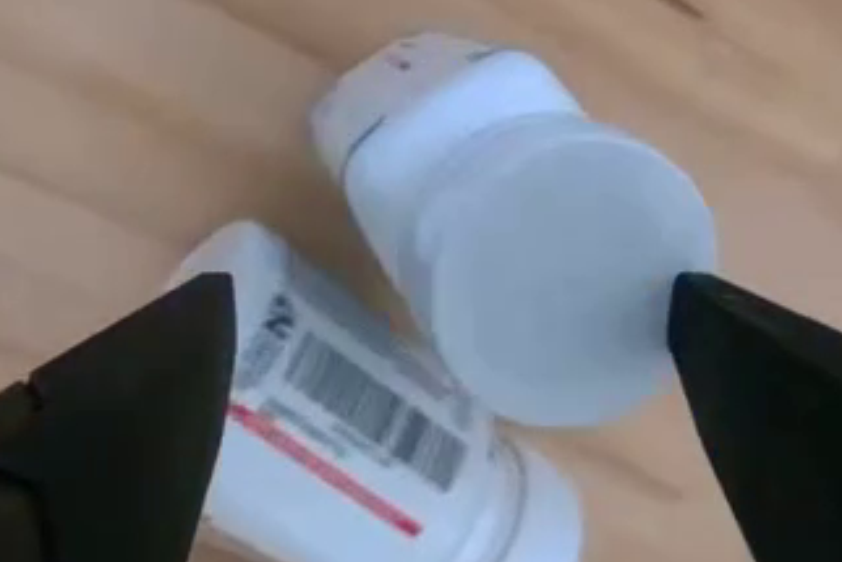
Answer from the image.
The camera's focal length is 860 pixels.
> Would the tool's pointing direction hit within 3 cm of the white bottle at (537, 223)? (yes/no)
Yes
